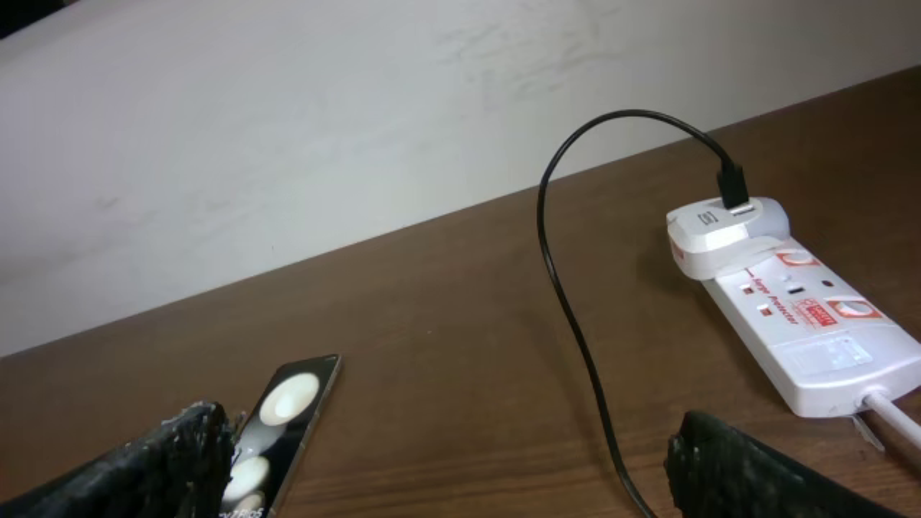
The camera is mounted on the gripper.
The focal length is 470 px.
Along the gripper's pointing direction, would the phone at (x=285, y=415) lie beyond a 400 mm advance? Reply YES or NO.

NO

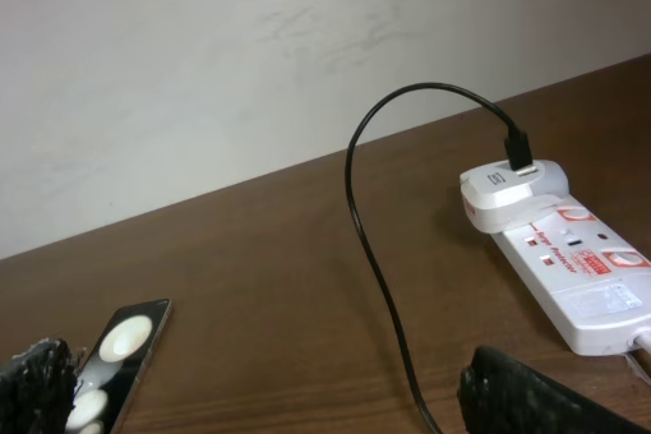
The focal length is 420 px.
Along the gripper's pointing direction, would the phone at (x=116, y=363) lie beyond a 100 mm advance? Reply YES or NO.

YES

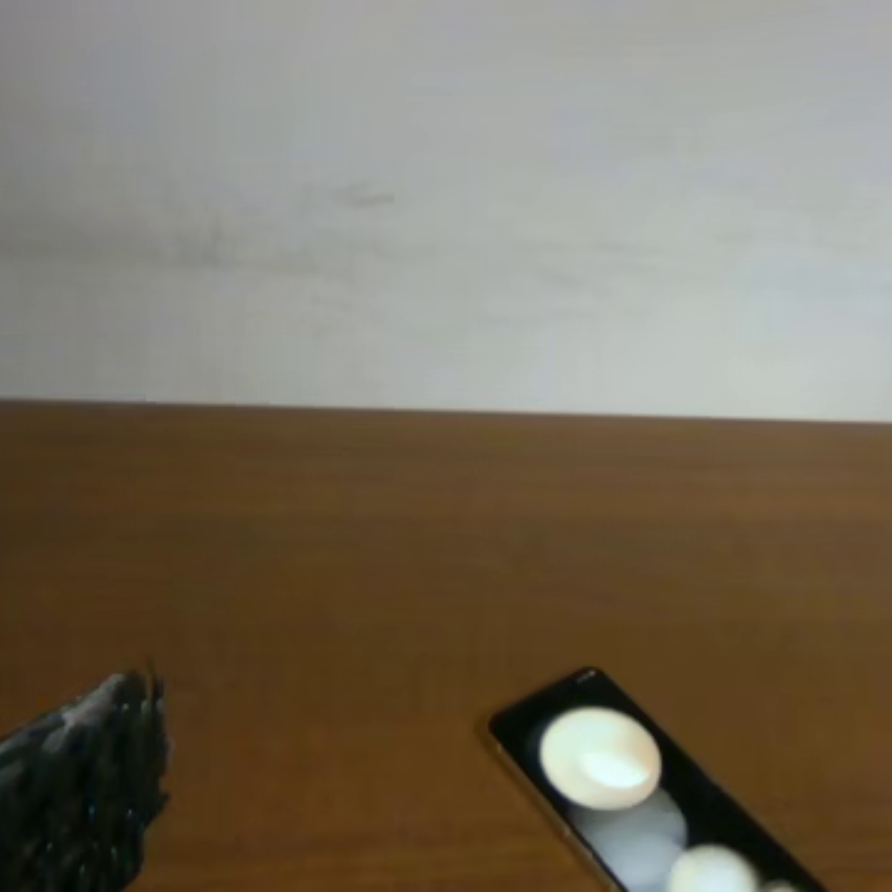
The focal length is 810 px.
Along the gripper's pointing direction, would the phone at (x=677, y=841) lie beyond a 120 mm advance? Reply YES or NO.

YES

